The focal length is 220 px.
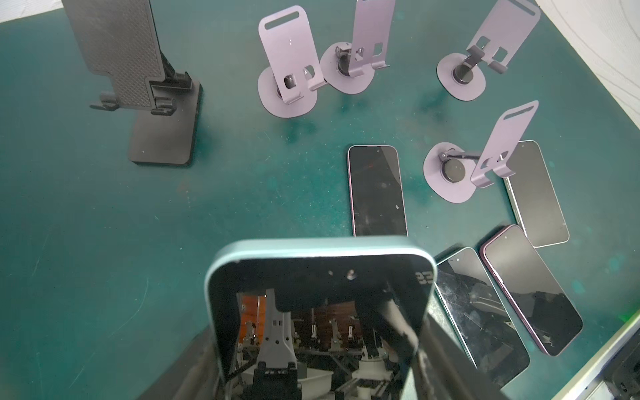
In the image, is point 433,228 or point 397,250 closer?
point 397,250

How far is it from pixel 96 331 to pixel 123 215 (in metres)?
0.113

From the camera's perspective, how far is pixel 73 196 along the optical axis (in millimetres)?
256

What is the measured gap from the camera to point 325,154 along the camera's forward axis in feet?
1.014

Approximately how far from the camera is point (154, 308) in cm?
24.1

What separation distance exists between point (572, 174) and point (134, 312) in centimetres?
63.2

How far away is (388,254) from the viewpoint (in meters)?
0.065

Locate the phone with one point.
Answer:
[318,277]

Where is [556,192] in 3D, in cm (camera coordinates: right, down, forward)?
(37.0, 0.1, 34.4)

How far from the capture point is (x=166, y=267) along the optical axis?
0.252m

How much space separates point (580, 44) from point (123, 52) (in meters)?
0.754

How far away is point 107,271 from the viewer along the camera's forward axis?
24.4cm

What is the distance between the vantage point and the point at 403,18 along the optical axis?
386mm

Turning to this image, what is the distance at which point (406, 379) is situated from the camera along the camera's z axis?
0.062 m

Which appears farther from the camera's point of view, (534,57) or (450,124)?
(534,57)

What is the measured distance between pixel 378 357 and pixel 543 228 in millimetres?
396

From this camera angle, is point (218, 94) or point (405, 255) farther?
point (218, 94)

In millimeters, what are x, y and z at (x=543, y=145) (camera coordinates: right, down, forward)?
(370, -71, 363)
